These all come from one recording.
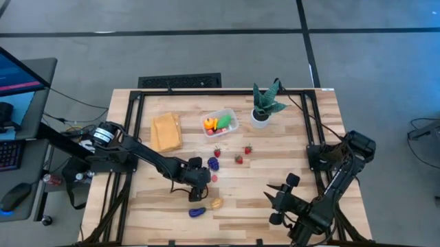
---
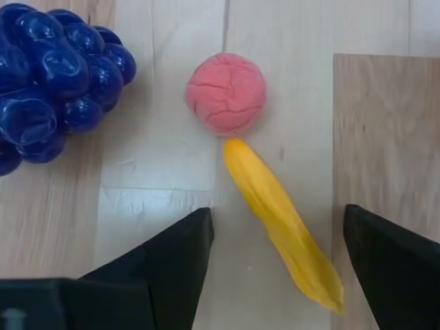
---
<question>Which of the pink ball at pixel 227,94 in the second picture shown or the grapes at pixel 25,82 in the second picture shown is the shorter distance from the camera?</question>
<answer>grapes</answer>
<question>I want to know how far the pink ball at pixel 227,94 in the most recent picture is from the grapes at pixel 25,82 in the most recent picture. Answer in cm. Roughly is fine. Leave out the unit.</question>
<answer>5</answer>
